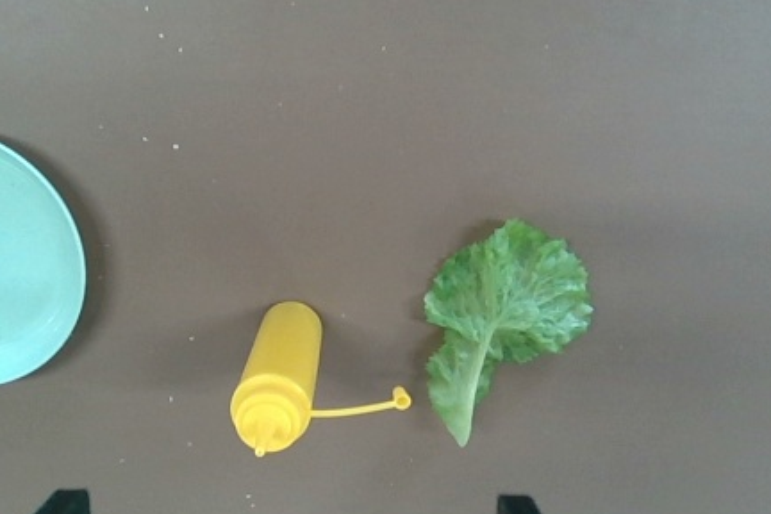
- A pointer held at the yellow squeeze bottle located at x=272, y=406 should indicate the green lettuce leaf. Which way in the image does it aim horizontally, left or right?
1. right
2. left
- 1
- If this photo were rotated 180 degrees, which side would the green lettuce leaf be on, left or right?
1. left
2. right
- 1
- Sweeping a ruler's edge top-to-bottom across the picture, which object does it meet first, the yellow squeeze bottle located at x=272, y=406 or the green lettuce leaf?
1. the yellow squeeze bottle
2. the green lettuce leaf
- 2
